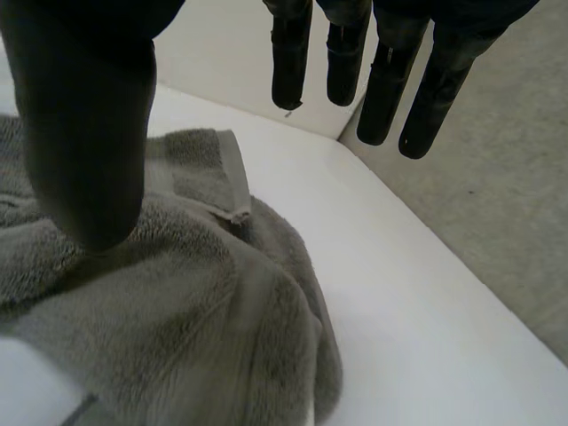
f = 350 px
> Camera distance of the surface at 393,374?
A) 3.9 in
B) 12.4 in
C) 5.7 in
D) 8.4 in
B
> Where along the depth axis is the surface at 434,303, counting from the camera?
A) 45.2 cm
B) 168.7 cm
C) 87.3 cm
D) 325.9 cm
A
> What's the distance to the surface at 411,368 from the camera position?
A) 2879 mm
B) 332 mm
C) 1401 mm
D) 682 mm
B
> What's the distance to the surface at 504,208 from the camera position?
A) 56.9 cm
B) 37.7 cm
A
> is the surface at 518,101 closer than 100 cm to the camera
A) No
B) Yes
B
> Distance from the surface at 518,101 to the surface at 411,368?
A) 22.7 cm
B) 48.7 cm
B
